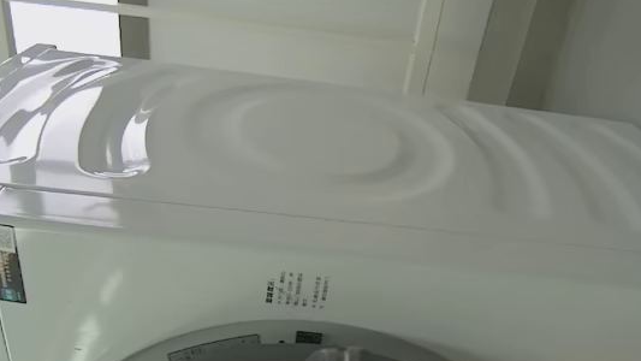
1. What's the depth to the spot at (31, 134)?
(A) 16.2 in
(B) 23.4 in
B
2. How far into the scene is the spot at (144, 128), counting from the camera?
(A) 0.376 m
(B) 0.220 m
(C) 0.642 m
C
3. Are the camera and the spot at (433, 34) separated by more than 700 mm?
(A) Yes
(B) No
A
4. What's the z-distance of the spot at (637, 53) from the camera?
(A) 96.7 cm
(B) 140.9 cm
A
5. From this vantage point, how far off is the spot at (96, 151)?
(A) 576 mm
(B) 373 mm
A
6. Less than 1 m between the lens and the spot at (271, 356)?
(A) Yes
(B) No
A
